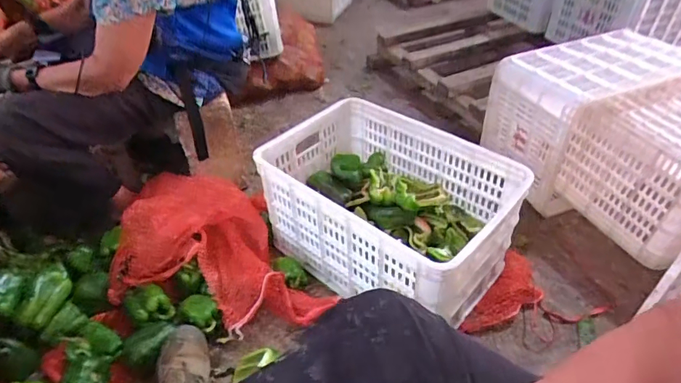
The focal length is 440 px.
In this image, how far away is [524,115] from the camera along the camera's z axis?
112.4cm

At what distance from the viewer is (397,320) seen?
55.4cm

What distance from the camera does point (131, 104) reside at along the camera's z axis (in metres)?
1.052

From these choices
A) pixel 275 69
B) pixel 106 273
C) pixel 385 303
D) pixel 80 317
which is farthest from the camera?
pixel 275 69

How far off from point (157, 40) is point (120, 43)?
0.088m

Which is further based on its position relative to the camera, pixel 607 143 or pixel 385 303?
pixel 607 143

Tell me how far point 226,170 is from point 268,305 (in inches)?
16.95

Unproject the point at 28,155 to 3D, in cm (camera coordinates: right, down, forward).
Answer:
(-67.3, -7.8, 95.0)

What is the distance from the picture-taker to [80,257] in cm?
103.5

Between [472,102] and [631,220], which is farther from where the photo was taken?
[472,102]

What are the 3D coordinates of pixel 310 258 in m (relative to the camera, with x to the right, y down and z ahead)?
(-0.072, 0.159, 1.044)

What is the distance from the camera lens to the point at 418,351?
534 millimetres

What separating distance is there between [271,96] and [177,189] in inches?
26.13

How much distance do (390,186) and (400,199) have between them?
5.1 cm

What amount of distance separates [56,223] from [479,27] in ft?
5.302

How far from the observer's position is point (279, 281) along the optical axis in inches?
38.34

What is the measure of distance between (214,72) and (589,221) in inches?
40.91

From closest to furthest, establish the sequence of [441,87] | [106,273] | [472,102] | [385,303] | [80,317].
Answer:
1. [385,303]
2. [80,317]
3. [106,273]
4. [472,102]
5. [441,87]

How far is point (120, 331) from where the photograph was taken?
3.113 ft

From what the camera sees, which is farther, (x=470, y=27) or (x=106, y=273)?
(x=470, y=27)

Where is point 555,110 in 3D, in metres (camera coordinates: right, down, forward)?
(0.515, -0.194, 1.052)

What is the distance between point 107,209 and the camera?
1.117 m

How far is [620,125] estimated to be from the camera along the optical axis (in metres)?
1.008
